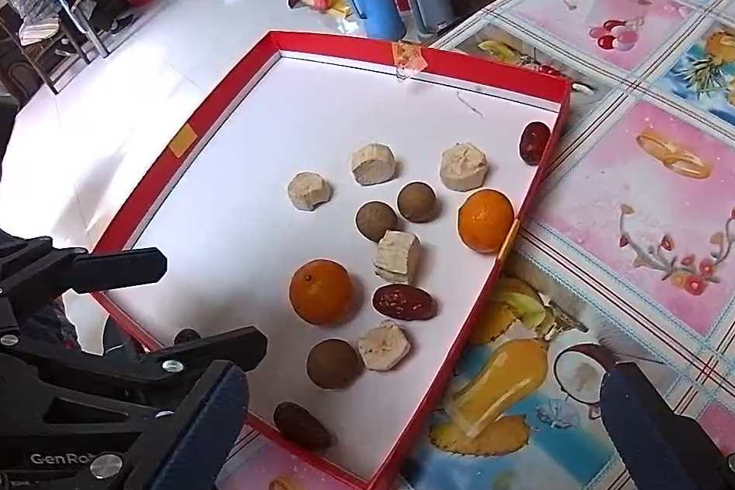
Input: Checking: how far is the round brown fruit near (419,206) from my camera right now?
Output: 264mm
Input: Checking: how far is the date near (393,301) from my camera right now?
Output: 235mm
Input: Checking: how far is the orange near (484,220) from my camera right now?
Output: 237mm
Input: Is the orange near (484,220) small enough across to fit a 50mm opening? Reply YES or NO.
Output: YES
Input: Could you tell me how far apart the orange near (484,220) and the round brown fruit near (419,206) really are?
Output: 43mm
